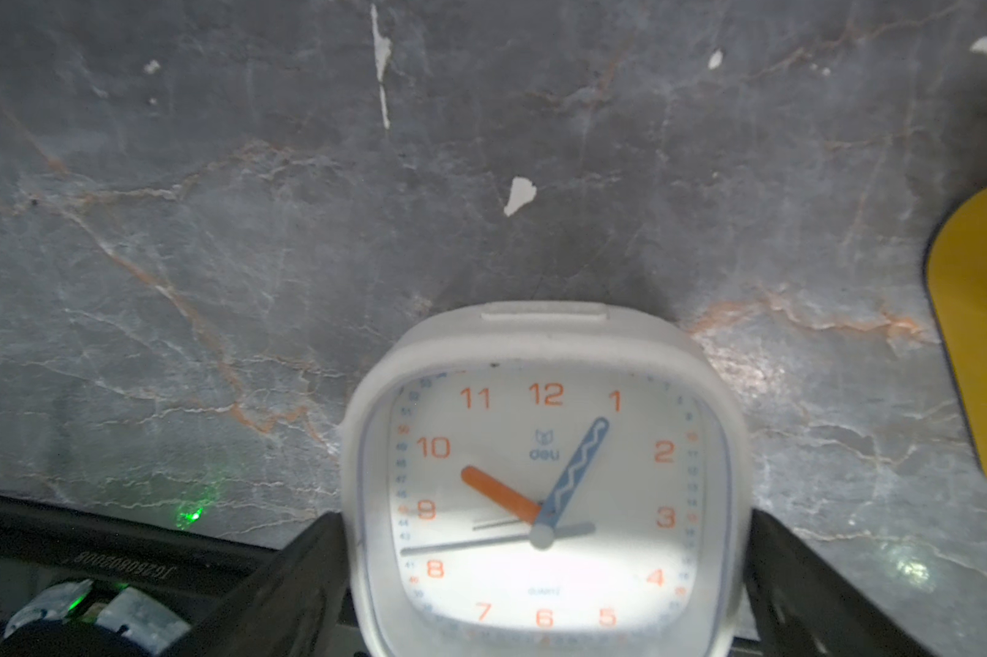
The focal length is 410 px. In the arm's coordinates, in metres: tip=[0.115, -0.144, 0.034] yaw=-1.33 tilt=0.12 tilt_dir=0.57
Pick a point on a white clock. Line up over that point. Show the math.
White clock: at (545, 482)
Where the gripper would land: (546, 526)
Gap right in the image ≈ 0.000 m
Gap up in the image ≈ 0.011 m
Image right, in the arm's axes = (cos(yaw), sin(yaw)) = (cos(-1.33), sin(-1.33)) = (0.238, -0.971)
Image up, in the arm's axes = (-sin(yaw), cos(yaw)) = (0.971, 0.238)
Move = gap right · image right + gap up · image up = 0.000 · (0.238, -0.971) + 0.011 · (0.971, 0.238) = (0.011, 0.003) m
Goal = tip + move = (0.115, -0.144) + (0.011, 0.003) = (0.126, -0.141) m
Distance to move = √(0.011² + 0.003²) = 0.011 m
Lined up to begin with (within 0.02 m)? 0.011 < 0.02, so yes
